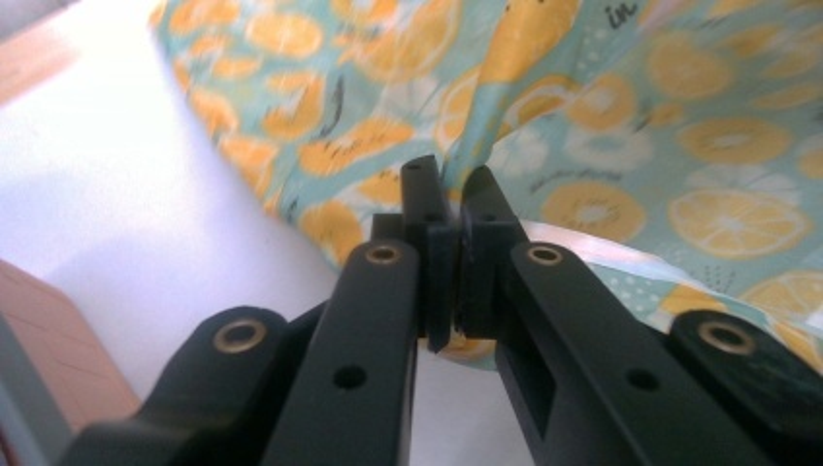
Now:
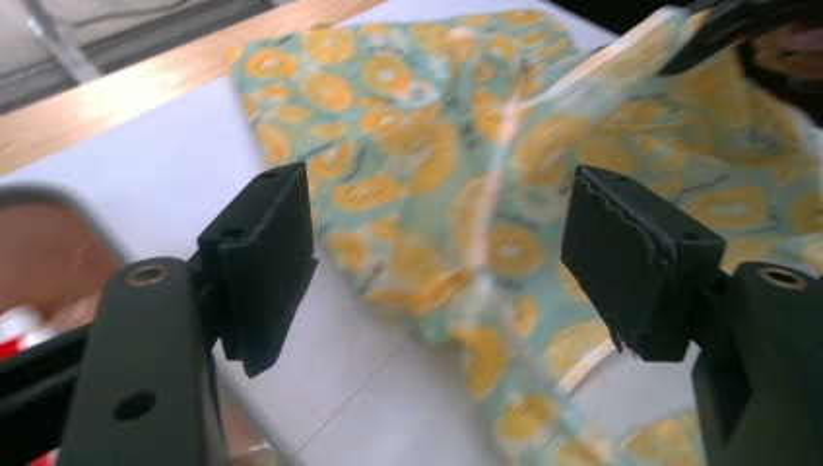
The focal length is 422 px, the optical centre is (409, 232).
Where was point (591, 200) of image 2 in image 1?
on the gripper
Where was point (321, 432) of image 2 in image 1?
out of view
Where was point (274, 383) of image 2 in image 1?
hidden
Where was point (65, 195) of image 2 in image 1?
out of view
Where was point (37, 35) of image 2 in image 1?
out of view
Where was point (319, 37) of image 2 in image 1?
out of view
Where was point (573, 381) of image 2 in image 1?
hidden
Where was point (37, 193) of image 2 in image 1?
out of view
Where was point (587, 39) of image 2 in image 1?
out of view
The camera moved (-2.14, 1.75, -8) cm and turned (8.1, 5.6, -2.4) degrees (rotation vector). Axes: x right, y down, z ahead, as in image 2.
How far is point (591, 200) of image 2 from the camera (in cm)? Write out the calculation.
Same point in image 1: it moves with the camera, so can't triangulate
Depth ~ 10.0 cm
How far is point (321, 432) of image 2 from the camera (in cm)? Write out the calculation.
Same point in image 1: out of view, so can't triangulate
Depth ~ 22.7 cm
